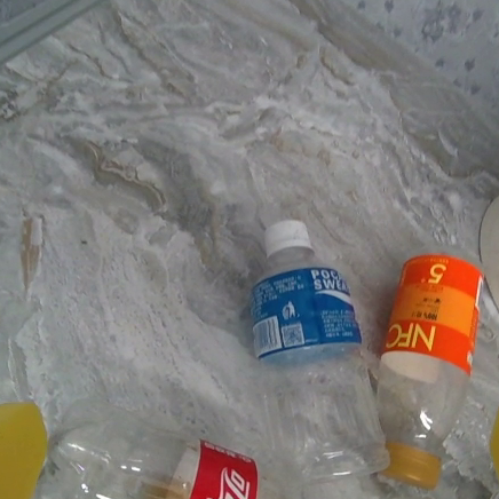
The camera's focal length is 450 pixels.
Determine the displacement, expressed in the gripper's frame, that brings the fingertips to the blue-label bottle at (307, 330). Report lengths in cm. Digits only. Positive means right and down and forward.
(2.4, 7.5, 14.6)

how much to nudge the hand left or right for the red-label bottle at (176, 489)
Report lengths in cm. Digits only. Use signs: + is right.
-4.1

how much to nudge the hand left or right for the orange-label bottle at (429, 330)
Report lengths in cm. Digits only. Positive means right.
10.6

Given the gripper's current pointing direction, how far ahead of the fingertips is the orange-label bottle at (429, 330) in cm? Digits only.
17.6

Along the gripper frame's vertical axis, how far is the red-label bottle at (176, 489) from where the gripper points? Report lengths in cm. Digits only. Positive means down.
11.1

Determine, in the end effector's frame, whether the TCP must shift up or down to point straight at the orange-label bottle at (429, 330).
down

